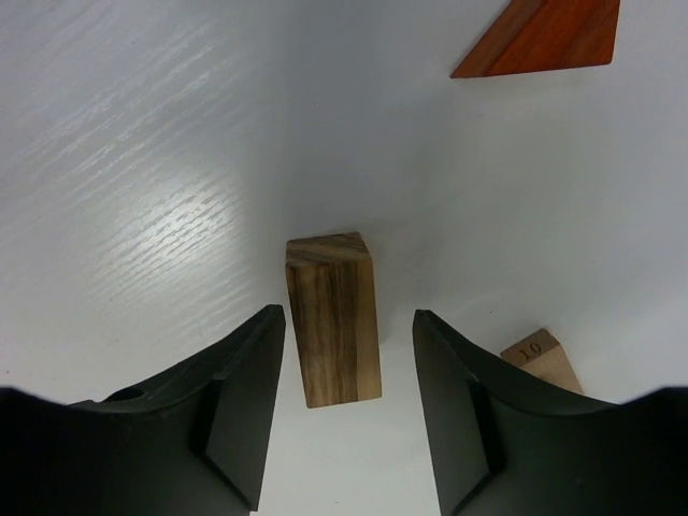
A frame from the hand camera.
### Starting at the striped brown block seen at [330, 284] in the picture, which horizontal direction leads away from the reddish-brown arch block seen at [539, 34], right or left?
left

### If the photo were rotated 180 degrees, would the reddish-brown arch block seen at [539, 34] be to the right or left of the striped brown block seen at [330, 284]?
left

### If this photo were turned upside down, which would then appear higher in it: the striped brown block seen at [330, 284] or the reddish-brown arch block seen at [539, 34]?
the striped brown block

